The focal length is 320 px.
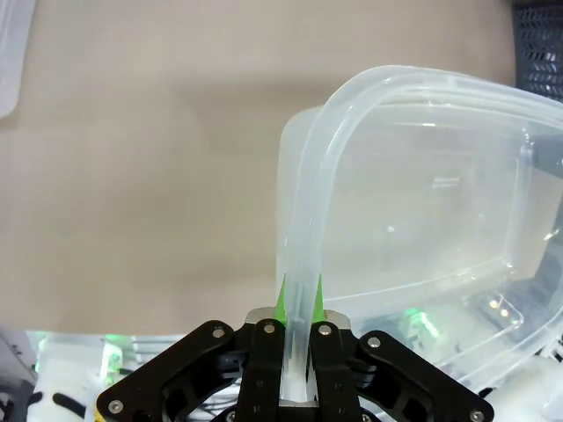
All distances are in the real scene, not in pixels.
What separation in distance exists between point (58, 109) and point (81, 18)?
0.100m

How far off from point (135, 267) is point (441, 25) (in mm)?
498

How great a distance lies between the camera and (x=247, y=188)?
0.348 metres

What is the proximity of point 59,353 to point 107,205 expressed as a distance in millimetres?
332

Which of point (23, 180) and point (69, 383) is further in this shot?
point (69, 383)

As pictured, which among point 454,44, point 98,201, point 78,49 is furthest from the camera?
point 454,44

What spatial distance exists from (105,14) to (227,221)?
267mm

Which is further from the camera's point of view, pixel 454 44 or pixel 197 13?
pixel 454 44

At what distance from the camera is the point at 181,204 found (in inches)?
13.16

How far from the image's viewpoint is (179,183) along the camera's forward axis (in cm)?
32.6

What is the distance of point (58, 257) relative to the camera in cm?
31.3

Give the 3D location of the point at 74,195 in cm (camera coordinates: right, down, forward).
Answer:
(-22.6, -2.2, 29.7)

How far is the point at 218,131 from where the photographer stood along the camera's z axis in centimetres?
31.9

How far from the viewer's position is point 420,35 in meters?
0.336

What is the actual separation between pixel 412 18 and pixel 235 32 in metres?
0.223

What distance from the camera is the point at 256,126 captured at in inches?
12.89

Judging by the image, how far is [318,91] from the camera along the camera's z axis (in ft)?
1.087

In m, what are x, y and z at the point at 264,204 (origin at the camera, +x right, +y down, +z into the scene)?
(-0.020, -0.013, 0.360)

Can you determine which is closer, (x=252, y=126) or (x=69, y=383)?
(x=252, y=126)

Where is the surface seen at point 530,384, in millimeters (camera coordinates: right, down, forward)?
(488, 333, 423)

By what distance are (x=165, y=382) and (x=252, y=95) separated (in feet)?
0.955

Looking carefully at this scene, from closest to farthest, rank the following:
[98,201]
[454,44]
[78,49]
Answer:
[78,49], [98,201], [454,44]

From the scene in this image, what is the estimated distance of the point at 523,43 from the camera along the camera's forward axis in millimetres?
340
